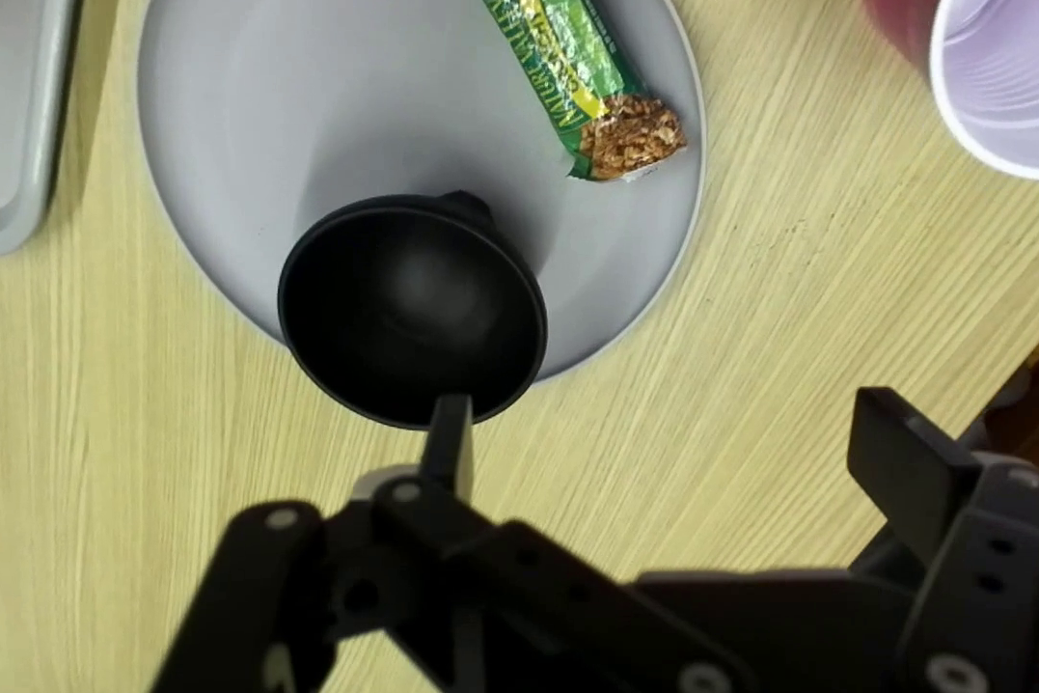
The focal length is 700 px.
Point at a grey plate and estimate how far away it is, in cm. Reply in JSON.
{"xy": [323, 102], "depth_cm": 33.1}
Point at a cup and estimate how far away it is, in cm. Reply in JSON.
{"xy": [1026, 64], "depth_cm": 25.8}
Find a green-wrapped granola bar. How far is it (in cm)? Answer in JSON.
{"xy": [619, 128], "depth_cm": 30.6}
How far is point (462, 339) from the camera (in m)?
0.362
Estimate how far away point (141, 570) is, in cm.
53.0
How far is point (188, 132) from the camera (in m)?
0.339
